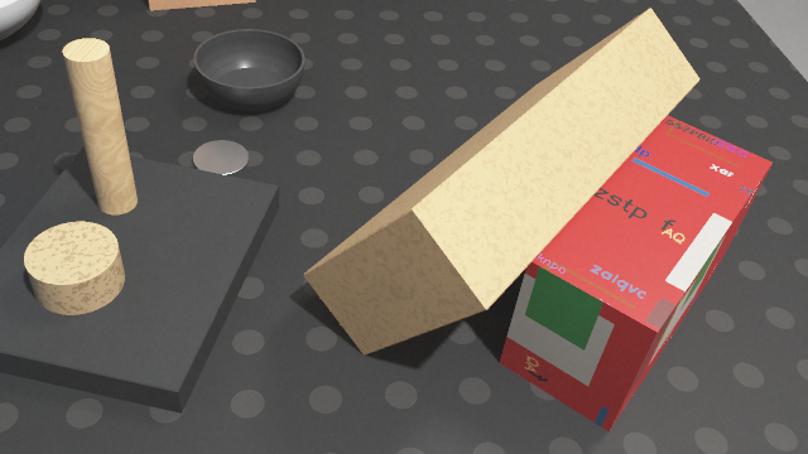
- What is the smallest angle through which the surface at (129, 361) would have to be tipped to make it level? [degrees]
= 0
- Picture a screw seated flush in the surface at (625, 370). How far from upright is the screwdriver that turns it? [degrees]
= 90
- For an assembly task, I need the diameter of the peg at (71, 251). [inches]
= 1.2
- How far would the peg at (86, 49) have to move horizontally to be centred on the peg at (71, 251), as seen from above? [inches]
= 1.7
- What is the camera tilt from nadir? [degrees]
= 47
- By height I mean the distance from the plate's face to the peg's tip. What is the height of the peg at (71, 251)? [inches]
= 0.6
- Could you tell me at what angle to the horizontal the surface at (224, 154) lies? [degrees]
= 0
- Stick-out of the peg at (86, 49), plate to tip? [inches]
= 2.7
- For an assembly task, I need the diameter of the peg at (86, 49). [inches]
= 0.6
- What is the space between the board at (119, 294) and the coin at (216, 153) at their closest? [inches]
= 0.4
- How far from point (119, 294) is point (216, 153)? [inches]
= 3.9
